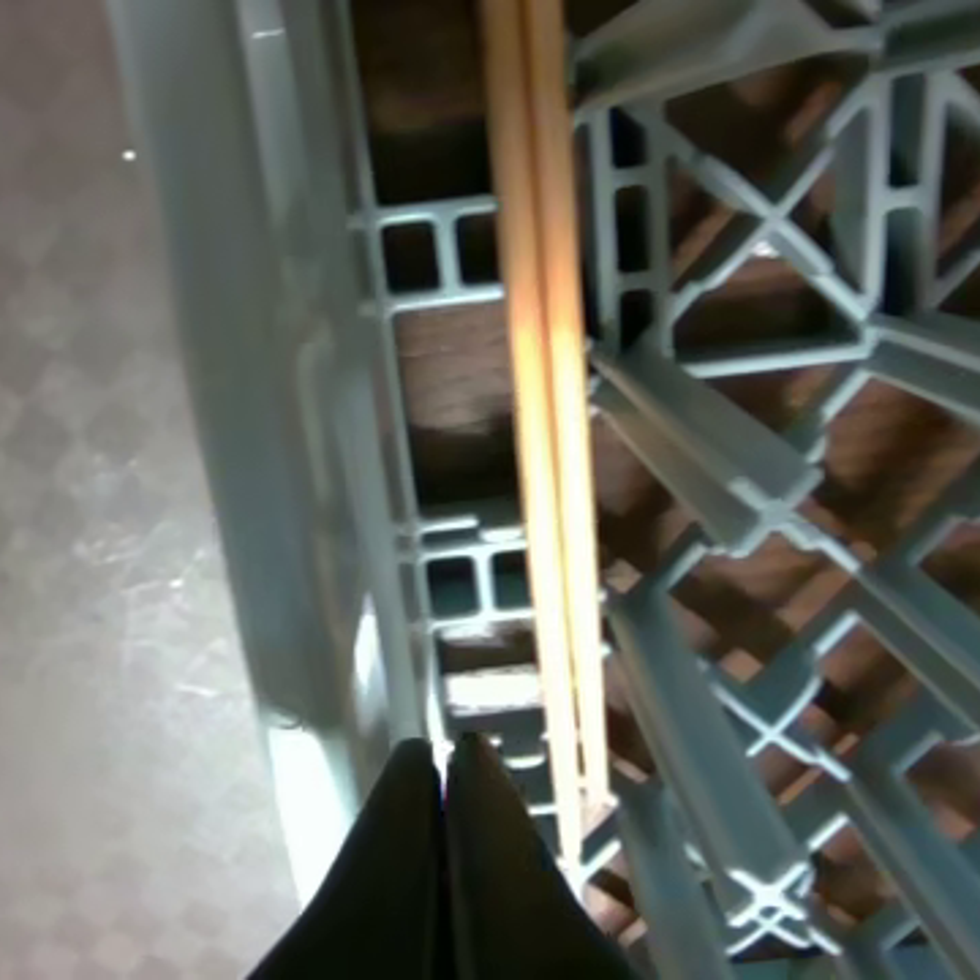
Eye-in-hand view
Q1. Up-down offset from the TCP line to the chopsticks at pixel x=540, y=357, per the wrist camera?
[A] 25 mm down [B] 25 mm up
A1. [B]

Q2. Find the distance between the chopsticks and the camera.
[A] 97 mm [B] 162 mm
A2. [B]

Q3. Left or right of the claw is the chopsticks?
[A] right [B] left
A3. [A]

